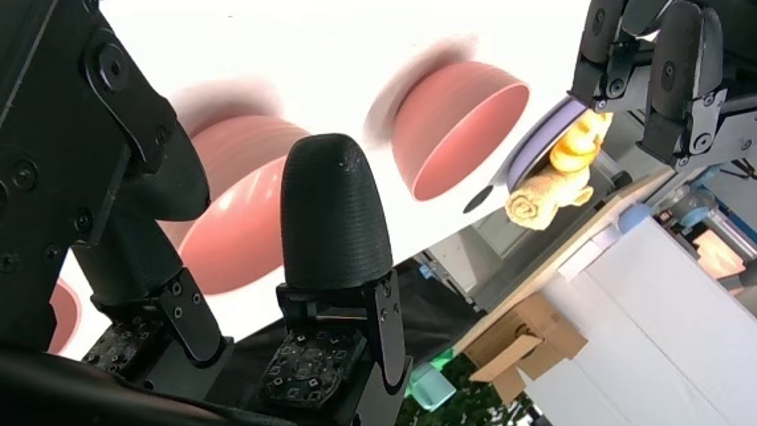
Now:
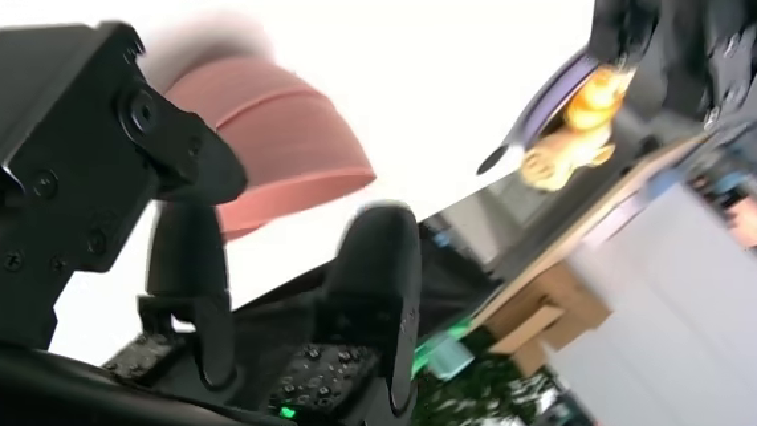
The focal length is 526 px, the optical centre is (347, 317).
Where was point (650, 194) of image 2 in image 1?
[622, 227]
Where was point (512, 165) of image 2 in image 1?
[497, 204]
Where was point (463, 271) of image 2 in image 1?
[445, 303]
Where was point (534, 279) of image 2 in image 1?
[512, 308]
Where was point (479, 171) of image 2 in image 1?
[465, 210]
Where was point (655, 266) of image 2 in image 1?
[628, 297]
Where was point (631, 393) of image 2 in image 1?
[607, 421]
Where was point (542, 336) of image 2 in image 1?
[520, 365]
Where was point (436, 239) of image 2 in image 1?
[421, 271]
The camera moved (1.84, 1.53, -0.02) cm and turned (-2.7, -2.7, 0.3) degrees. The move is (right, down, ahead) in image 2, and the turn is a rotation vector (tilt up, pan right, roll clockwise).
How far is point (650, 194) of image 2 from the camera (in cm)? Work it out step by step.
Same point in image 1: (622, 227)
Lens distortion: small
With the camera's turn undone = (622, 227) rotated by (2.7, 2.7, -0.3) degrees = (657, 197)
Parallax in x = 657 − 650 = 7 px, too small to triangulate
Depth by eye ≈ 186.3 cm
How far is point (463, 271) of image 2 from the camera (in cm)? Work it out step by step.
Same point in image 1: (445, 303)
Lens distortion: small
With the camera's turn undone = (445, 303) rotated by (2.7, 2.7, -0.3) degrees = (471, 277)
Parallax in x = 471 − 463 = 8 px, too small to triangulate
Depth by eye ≈ 117.3 cm
